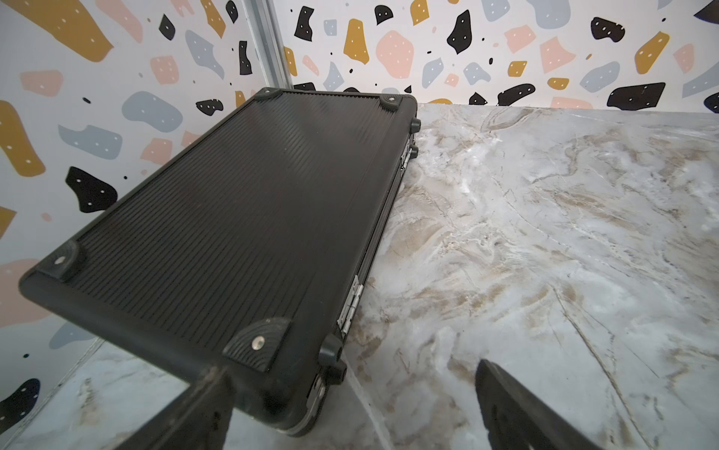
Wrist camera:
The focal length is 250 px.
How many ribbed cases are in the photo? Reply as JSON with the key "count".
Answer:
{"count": 1}
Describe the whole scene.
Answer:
A dark, hard-sided case with a ribbed top and reinforced corners rests on a pale marble-patterned surface. Behind and beside it are white panels printed with irregular patches of black, mustard, pink and grey-blue. Two dark, blurry gripper fingers reach in from the bottom edge.
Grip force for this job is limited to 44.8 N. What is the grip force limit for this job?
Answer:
44.8 N
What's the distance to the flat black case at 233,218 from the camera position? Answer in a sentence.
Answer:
Along the camera's viewing axis, the flat black case at 233,218 is 7.1 in out.
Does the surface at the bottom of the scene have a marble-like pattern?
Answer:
Yes, it does.
